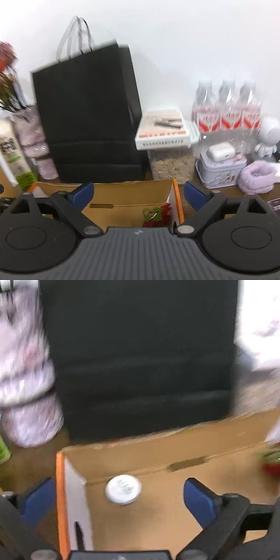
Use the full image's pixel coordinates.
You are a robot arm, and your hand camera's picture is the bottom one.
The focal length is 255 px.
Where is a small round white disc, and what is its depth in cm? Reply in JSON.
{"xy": [123, 489], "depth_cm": 30.8}
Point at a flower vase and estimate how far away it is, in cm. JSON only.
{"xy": [10, 366], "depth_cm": 29.6}
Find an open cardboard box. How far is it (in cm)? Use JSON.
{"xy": [174, 448], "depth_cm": 31.9}
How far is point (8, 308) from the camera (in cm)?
25.3
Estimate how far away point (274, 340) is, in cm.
31.9
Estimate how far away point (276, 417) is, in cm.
32.7
